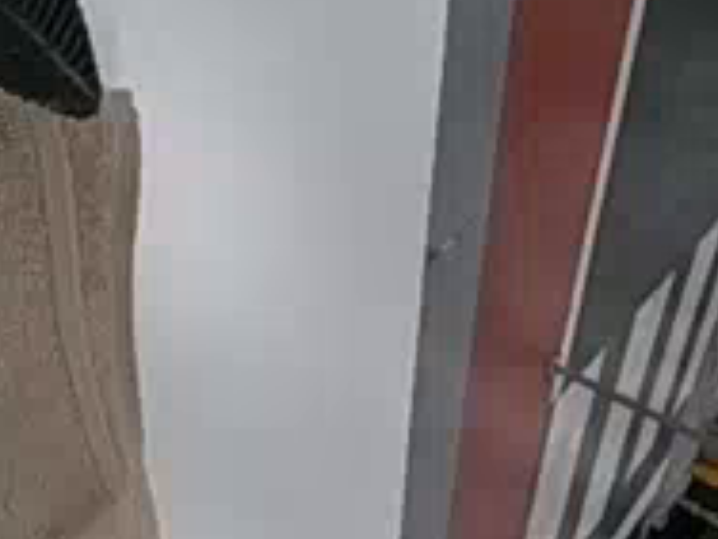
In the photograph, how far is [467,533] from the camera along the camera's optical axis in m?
3.552

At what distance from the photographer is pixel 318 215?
450mm

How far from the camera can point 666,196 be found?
4120 millimetres

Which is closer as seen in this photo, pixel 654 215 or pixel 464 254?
pixel 464 254

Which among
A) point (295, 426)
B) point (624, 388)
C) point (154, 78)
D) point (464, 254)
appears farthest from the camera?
point (624, 388)

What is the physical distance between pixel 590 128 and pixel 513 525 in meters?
2.208

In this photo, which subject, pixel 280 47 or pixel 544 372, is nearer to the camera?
pixel 280 47

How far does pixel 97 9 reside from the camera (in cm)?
31.2

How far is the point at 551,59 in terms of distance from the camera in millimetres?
2471

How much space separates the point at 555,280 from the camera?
3242mm

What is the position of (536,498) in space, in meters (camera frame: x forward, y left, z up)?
(4.266, -0.950, -1.221)

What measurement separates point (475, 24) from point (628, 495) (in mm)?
5412

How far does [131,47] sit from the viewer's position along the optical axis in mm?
327

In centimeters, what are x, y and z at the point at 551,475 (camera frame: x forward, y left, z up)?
(439.6, -106.3, -113.1)

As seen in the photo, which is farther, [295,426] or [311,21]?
[295,426]

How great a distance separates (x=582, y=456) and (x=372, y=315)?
4.573 meters

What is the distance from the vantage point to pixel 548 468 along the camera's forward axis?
423.0 cm

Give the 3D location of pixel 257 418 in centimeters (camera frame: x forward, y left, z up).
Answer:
(47.7, 5.7, -8.6)

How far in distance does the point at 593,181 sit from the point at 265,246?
2920 millimetres

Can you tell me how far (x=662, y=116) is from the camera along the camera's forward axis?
3569mm

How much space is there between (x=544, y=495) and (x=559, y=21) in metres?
2.811

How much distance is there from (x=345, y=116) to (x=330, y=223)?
6.0cm

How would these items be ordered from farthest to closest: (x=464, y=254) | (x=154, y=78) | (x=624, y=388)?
(x=624, y=388)
(x=464, y=254)
(x=154, y=78)
